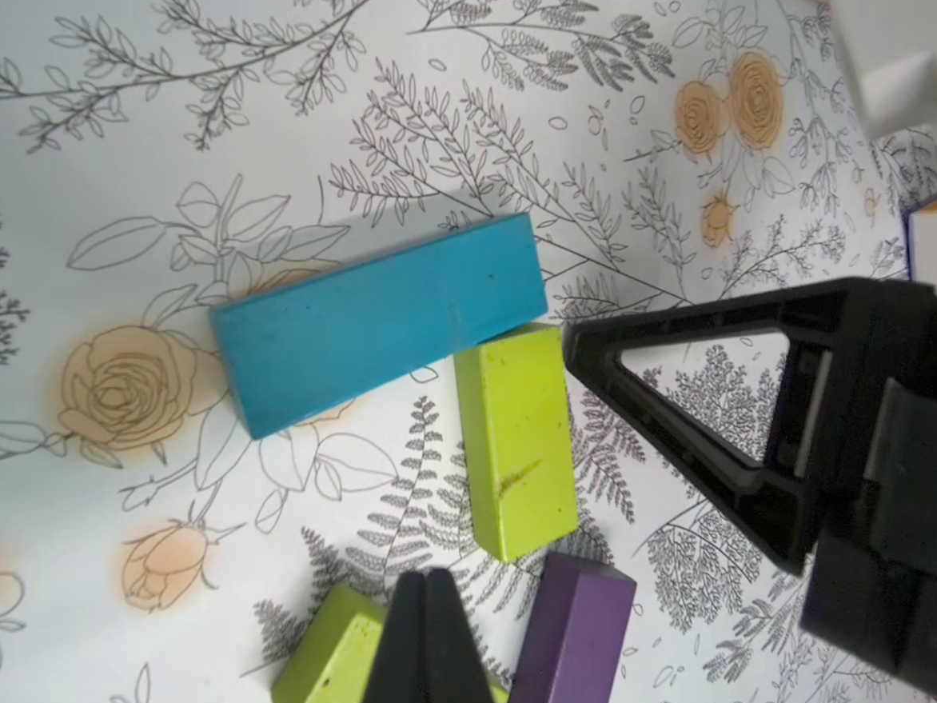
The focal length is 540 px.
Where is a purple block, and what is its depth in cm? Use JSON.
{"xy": [572, 653], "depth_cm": 16.7}
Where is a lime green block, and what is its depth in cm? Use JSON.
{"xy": [519, 443], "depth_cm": 15.5}
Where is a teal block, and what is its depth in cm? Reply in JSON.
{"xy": [380, 318], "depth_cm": 13.3}
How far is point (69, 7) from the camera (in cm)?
11.4
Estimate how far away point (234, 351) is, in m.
0.12
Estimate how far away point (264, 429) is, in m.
0.12
